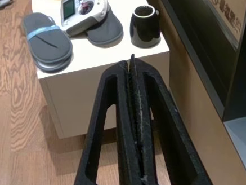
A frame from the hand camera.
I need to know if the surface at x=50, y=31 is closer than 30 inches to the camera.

No

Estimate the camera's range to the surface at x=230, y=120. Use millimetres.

Estimated at 885 millimetres.

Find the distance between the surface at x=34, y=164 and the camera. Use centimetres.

About 125.8 centimetres from the camera.

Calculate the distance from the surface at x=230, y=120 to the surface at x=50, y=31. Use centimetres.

Best guess: 54.7 centimetres.

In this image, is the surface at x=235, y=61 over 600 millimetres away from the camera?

Yes

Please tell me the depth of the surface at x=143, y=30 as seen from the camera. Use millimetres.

Somewhere near 1007 millimetres.

